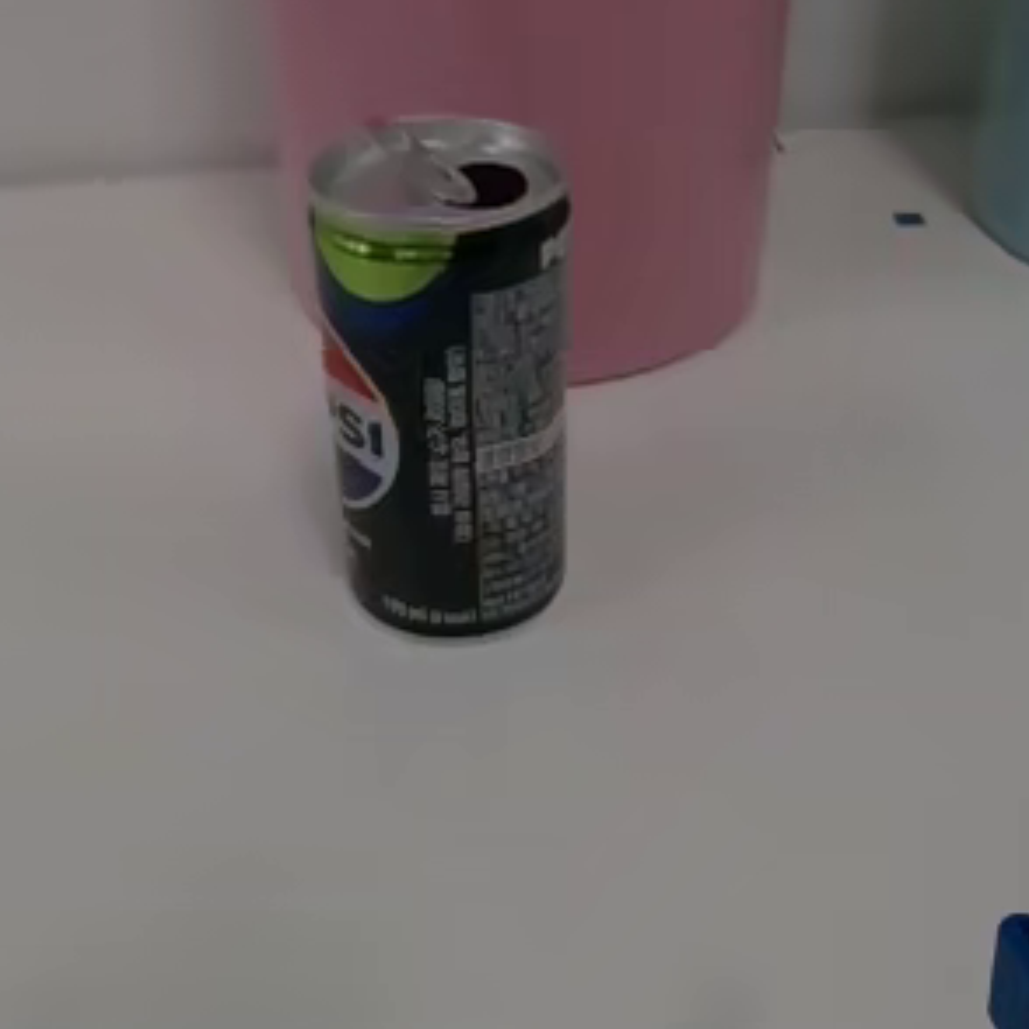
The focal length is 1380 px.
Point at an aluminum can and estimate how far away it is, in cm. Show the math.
Pixel: (446, 383)
Edges: (439, 120), (439, 638)
Span in pixels = 638 - 120 = 518 px
Physical span: about 11.2 cm
Depth = focal length * physical span / span in pixels = 1380 * 11.2 / 518 = 29.8 cm
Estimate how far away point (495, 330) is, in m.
0.267
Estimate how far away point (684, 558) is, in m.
0.338
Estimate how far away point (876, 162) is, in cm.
53.2
